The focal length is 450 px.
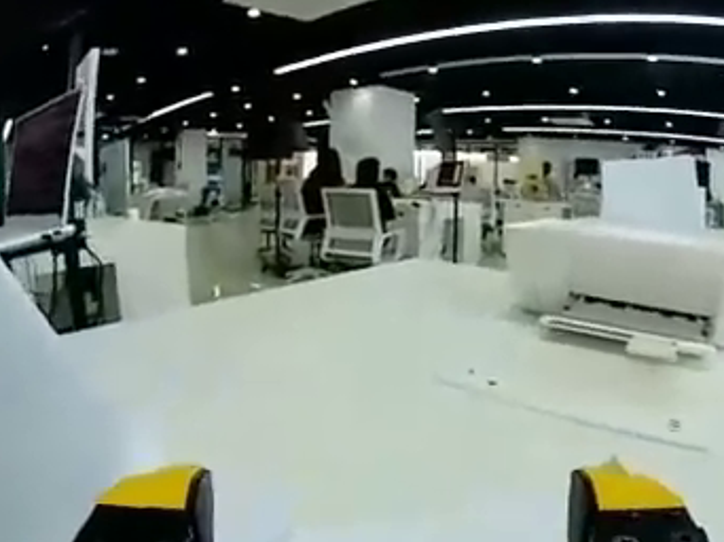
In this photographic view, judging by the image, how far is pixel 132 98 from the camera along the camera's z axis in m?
5.003

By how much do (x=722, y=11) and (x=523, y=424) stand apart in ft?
14.276

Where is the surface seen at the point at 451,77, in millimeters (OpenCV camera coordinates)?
(1118, -2472, 5225)

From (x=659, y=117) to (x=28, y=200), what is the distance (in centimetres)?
615.2

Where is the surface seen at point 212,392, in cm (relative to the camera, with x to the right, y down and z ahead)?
(-15.6, 12.6, 43.4)

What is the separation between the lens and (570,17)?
3239 mm

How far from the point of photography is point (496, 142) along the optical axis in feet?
16.375

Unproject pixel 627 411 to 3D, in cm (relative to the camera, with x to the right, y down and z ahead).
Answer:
(25.9, 14.0, 36.7)

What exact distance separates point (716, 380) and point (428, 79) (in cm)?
557.3

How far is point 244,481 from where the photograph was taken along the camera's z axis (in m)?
0.295

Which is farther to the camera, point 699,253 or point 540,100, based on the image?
point 540,100

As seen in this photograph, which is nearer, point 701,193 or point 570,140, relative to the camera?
point 701,193

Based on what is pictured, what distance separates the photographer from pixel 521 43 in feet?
14.572

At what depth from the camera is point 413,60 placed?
16.534 ft

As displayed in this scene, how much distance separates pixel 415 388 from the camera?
449mm

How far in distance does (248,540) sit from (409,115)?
5563mm

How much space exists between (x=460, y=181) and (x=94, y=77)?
3085 mm

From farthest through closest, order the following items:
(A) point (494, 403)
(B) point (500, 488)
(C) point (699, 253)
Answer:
(C) point (699, 253)
(A) point (494, 403)
(B) point (500, 488)

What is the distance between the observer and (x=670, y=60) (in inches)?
148.70

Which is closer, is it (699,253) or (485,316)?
(699,253)

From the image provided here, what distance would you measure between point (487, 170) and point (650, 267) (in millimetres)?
4726

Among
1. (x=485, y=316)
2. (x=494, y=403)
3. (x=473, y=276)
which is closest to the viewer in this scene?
(x=494, y=403)

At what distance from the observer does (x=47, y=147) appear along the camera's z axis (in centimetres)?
66.4
